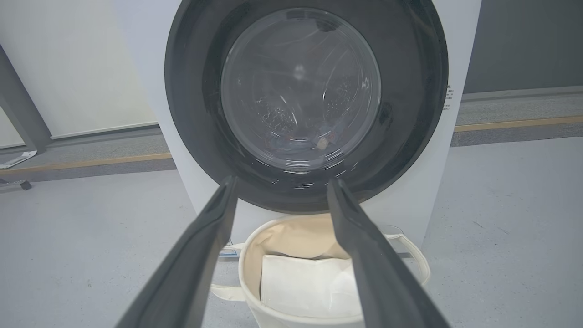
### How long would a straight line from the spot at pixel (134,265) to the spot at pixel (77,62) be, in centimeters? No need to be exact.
116 cm.

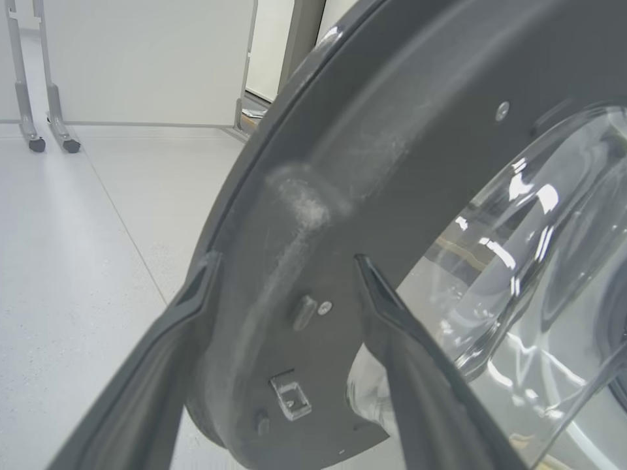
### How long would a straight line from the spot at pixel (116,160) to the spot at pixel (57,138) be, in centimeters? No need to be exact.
24 cm.

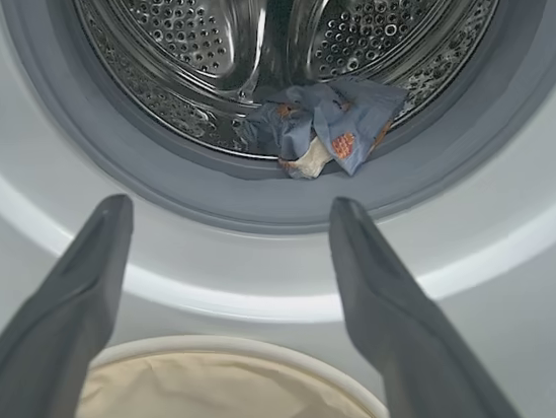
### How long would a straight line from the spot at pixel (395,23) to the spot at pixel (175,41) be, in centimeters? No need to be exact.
28 cm.

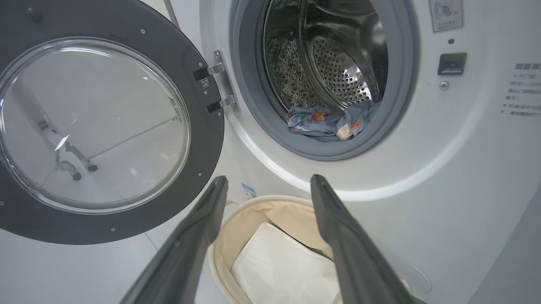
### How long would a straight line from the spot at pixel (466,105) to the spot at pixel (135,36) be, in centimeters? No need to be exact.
47 cm.

